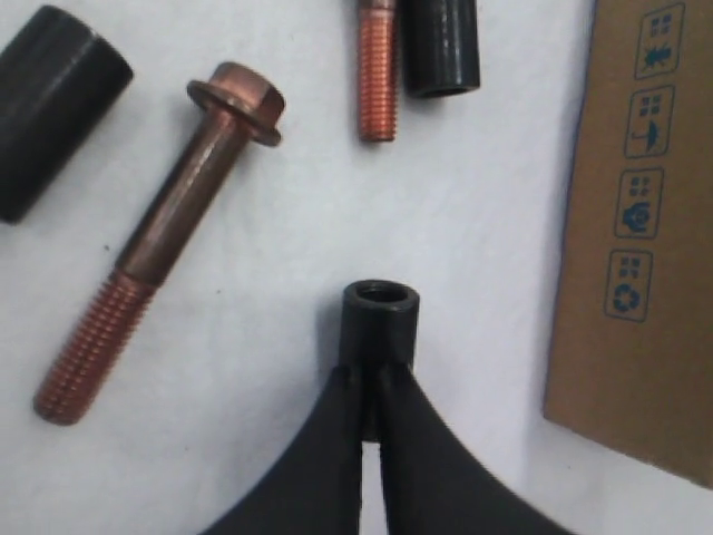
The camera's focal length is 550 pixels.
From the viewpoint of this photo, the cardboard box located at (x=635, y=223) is 0.15 metres away.
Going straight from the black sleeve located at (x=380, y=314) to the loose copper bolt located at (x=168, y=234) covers 0.05 metres.
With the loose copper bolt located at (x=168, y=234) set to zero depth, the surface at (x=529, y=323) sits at 0.06 metres.
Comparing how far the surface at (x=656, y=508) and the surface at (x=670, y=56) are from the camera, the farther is the surface at (x=656, y=508).
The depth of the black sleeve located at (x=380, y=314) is 0.12 metres.
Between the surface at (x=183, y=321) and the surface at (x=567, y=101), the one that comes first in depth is the surface at (x=183, y=321).
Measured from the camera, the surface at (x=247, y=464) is 0.13 metres away.
